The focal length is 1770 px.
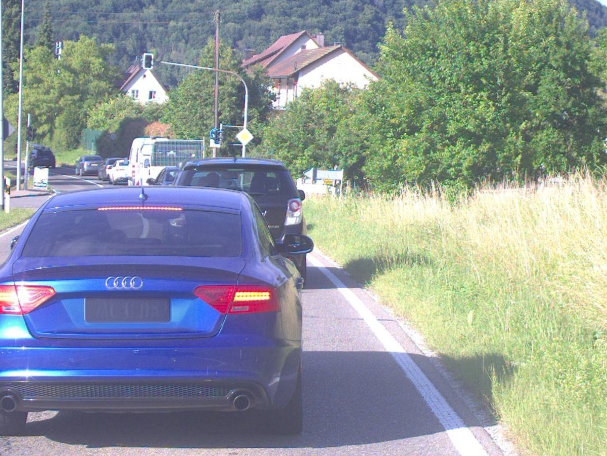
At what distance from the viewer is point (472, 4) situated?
47.4 m

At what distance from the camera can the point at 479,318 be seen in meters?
15.8

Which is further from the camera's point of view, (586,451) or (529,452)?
(529,452)

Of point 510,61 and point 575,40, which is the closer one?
point 510,61

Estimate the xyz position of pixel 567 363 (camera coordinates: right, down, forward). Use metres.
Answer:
(1.69, 0.87, 11.37)

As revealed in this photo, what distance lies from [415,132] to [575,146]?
487 inches

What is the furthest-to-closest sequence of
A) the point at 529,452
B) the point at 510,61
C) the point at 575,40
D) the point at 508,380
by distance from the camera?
the point at 575,40, the point at 510,61, the point at 508,380, the point at 529,452

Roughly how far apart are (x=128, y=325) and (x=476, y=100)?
127 feet

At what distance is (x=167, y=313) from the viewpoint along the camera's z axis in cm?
903

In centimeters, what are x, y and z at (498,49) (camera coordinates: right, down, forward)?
(525, -474, 4730)

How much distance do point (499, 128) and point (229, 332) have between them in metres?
39.4

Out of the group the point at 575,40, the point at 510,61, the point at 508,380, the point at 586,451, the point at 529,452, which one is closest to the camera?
the point at 586,451

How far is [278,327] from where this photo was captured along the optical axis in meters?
9.01

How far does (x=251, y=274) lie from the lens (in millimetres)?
8985

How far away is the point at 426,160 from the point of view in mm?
46855

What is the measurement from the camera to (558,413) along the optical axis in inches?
393

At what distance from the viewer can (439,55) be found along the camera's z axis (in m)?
48.4

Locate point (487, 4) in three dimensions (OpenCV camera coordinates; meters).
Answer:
(4.98, -5.98, 47.57)

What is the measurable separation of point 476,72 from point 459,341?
32.9 metres

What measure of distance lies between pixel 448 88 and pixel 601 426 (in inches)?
1538

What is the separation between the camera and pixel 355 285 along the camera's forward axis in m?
22.0

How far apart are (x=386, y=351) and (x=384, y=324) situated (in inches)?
84.7

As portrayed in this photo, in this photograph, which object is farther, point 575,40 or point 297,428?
point 575,40
